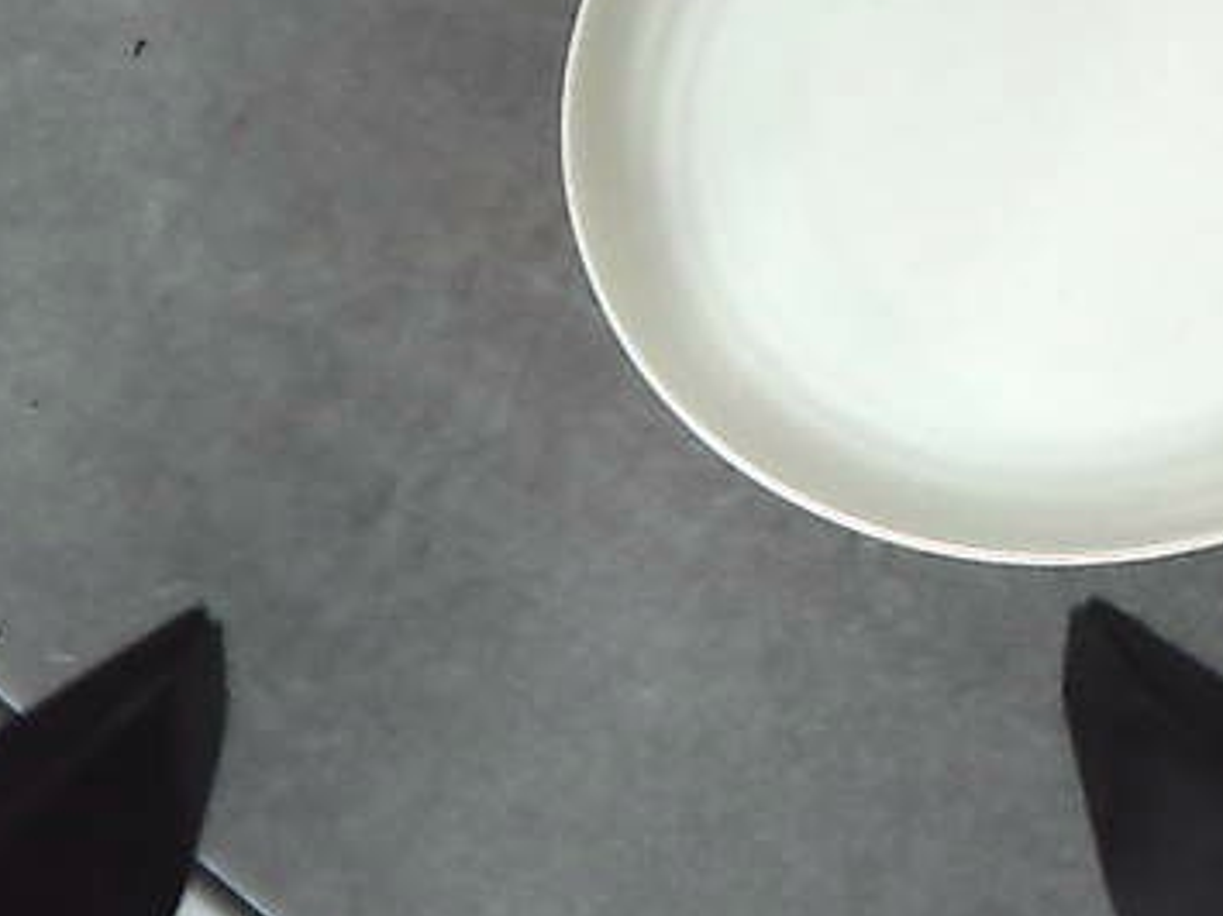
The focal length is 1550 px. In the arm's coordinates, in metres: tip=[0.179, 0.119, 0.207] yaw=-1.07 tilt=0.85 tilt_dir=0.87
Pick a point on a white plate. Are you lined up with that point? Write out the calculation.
White plate: pixel (1111, 49)
Going straight down, the gripper lands at: (1031, 834)
Offset right in the image ≈ 0.031 m
Offset up in the image ≈ 0.153 m
Image right, in the arm's axes = (cos(yaw), sin(yaw)) = (cos(-1.07), sin(-1.07)) = (0.480, -0.877)
Image up, in the arm's axes = (-sin(yaw), cos(yaw)) = (0.877, 0.480)
Move = offset right · image right + offset up · image up = 0.031 · (0.480, -0.877) + 0.153 · (0.877, 0.480) = (0.149, 0.046) m
Target = tip + move = (0.179, 0.119) + (0.149, 0.046) = (0.328, 0.165) m
Length of the move = √(0.149² + 0.046²) = 0.156 m
Lined up (within 0.02 m)? 0.156 ≥ 0.02, so no
